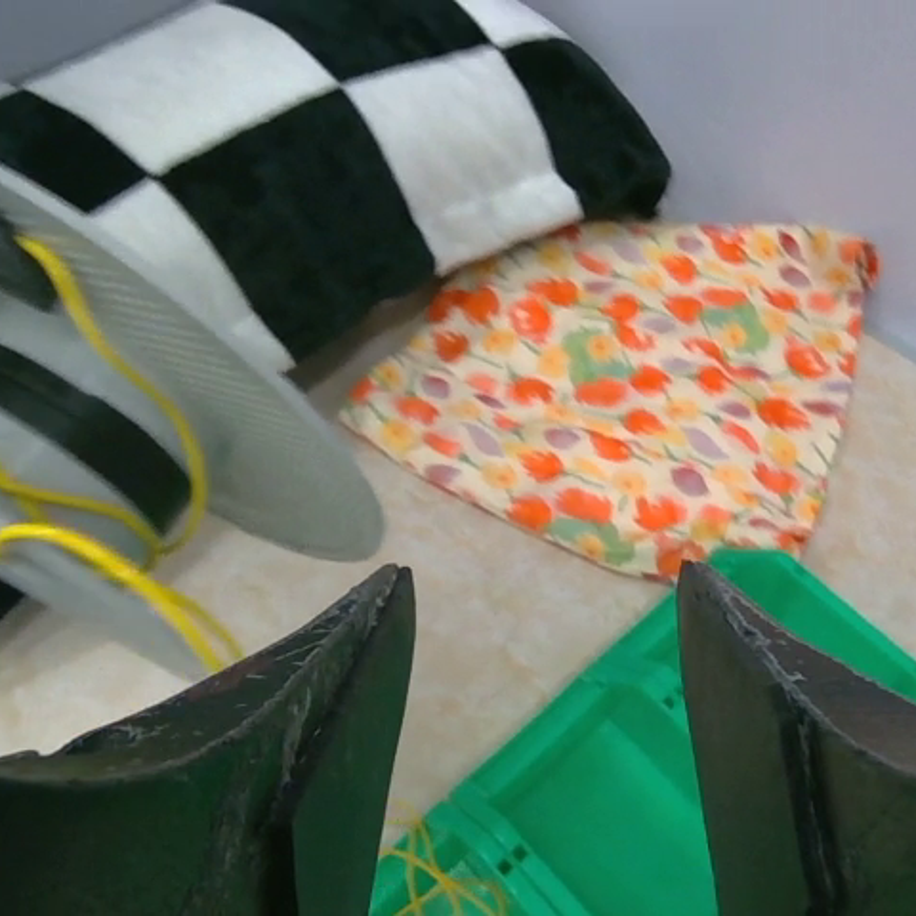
- the green tray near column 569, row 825 fingertip range (cm): 38.9
